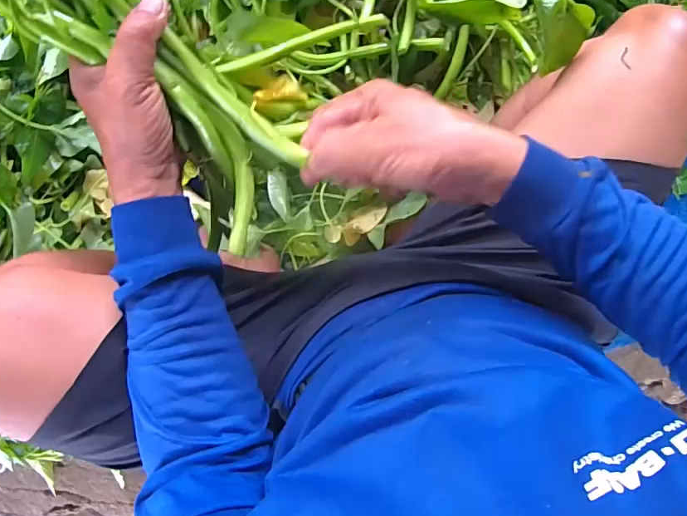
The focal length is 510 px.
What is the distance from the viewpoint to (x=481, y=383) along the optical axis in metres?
0.293

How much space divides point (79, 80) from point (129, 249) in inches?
5.04

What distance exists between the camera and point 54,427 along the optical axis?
1.096 ft

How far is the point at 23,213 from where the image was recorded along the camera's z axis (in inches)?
20.93

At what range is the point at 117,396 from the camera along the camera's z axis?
35.7 cm

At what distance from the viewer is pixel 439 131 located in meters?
0.312

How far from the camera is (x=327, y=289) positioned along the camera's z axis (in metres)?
0.452

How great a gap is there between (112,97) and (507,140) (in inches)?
10.34

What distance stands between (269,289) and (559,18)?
1.183 ft

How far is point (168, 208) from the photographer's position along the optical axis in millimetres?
360

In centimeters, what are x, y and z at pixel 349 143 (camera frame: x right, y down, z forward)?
(0.4, -7.4, 32.5)

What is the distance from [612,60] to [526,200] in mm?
197

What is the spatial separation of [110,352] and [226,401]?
0.322 feet

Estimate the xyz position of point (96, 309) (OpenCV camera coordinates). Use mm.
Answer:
(-193, 45, 369)

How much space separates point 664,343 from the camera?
31.3 centimetres

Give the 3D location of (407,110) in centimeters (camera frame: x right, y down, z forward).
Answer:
(4.2, -9.6, 32.1)

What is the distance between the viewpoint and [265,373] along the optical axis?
423 millimetres
